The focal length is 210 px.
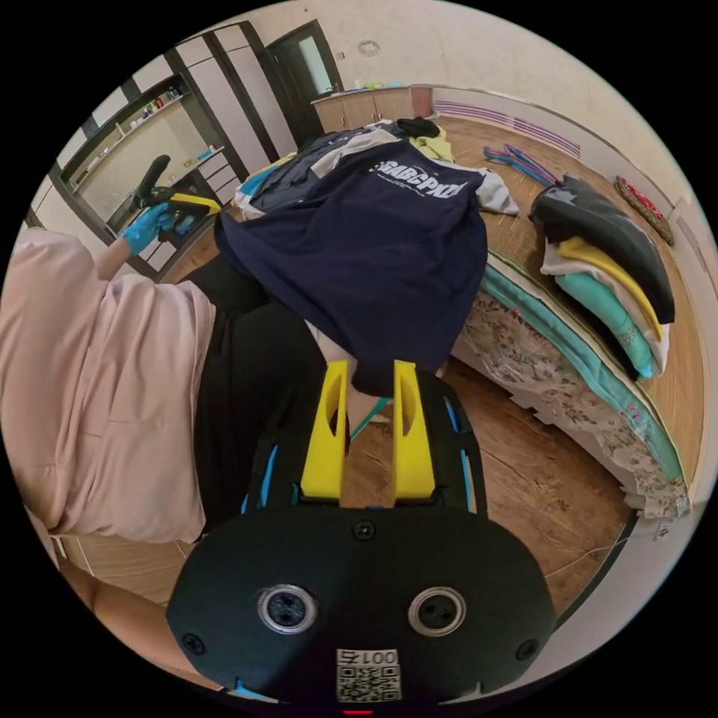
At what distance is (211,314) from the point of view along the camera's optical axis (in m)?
0.207

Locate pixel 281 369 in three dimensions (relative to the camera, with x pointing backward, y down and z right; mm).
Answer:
(-191, 5, -75)

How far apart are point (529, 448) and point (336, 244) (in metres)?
0.898

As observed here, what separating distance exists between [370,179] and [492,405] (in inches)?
32.31

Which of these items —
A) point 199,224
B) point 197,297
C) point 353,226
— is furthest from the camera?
point 199,224

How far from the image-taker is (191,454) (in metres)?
0.138

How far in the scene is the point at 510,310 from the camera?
0.311 metres

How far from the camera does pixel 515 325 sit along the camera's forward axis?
32.6 centimetres

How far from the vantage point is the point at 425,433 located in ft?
0.247

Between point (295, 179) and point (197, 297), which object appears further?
point (295, 179)

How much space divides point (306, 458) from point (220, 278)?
344 millimetres

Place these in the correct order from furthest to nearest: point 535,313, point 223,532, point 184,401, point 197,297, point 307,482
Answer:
point 535,313 → point 197,297 → point 184,401 → point 307,482 → point 223,532

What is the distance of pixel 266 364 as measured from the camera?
191 mm

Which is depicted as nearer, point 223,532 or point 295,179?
point 223,532

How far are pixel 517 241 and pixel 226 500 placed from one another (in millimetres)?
574

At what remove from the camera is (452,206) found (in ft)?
0.988

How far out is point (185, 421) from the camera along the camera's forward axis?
142mm

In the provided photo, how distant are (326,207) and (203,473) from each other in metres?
0.491

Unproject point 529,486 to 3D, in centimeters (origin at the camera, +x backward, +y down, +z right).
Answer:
(-55.5, 45.7, 63.9)

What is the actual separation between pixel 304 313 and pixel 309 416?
16.5cm

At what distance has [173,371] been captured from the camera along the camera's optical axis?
14.7 cm

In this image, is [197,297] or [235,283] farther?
[235,283]

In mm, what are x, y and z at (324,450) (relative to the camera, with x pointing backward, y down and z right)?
(-70, 30, -13)
